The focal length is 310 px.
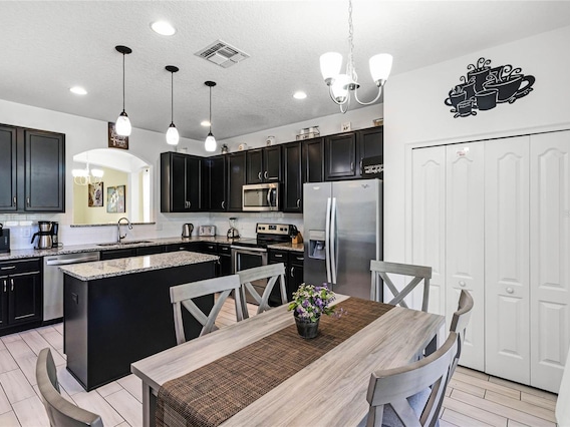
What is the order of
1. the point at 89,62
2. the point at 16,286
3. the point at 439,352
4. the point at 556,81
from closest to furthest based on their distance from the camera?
1. the point at 439,352
2. the point at 556,81
3. the point at 89,62
4. the point at 16,286

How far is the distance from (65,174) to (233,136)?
2811 mm

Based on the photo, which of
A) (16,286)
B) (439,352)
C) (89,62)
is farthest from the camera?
(16,286)

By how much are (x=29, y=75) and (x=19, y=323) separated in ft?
9.03

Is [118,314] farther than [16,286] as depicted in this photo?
No

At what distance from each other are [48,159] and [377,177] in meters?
4.26

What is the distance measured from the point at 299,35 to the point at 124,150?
3766 mm

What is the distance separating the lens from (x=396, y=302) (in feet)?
7.76

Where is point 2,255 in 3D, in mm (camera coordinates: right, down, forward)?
(-3235, 477, 3492)

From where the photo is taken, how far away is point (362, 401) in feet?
3.47

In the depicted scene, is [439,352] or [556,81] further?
[556,81]

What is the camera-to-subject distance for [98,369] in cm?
245

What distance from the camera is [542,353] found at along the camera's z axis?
249 cm

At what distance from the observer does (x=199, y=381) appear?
1.16 m

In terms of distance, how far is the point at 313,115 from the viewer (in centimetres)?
465

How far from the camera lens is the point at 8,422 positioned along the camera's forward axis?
2.06 meters

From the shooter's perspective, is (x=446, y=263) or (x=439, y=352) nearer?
(x=439, y=352)

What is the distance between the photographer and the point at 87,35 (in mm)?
2417

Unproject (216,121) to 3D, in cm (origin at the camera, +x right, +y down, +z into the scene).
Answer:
(-108, -144, 485)

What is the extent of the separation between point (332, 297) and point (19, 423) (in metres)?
2.29

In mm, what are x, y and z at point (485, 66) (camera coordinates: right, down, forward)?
(1715, -1261, 2701)

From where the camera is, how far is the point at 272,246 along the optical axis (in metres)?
4.52

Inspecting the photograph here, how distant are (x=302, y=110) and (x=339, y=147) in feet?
2.56
